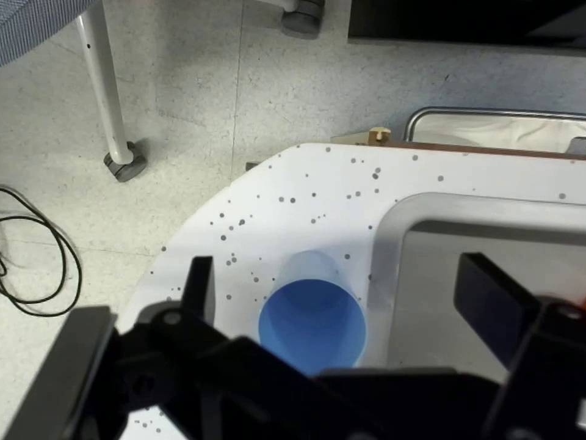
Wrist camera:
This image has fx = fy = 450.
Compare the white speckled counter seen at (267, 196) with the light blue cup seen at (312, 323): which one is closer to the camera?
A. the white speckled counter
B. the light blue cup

B.

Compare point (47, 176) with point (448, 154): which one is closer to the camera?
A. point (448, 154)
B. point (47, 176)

A.

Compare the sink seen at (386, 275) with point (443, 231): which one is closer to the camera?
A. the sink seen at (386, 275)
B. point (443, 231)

A.

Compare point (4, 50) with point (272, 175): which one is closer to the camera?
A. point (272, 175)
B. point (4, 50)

A.

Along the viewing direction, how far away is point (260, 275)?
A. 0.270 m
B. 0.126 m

A.

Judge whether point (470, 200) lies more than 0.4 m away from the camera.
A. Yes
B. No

B.

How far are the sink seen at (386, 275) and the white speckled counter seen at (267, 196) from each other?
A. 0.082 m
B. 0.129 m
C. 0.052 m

A.

